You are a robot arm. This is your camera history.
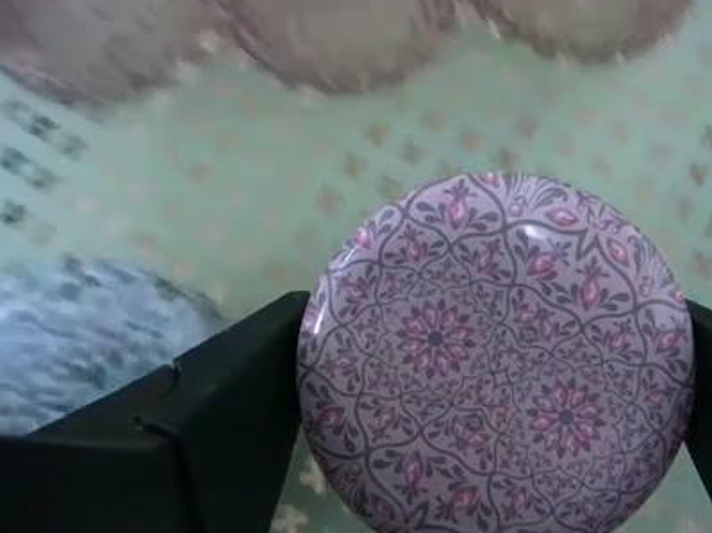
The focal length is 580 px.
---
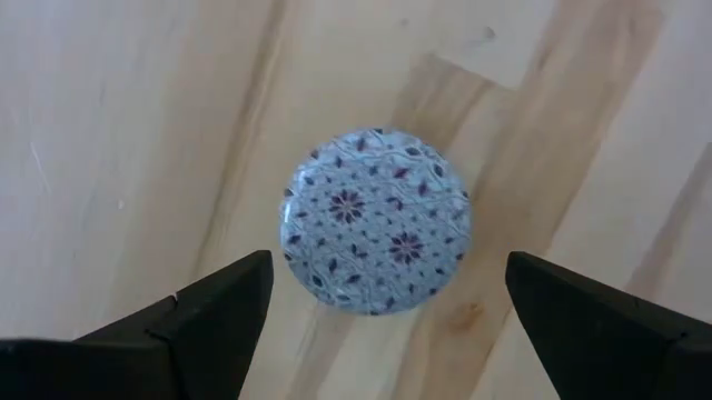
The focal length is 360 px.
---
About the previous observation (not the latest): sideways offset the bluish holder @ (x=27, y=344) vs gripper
left: 0.080 m
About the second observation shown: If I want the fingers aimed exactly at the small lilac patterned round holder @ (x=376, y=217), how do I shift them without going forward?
left: 0.005 m, up: 0.013 m
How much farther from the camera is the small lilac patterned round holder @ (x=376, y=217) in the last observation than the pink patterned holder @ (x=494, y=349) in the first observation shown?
0.027 m
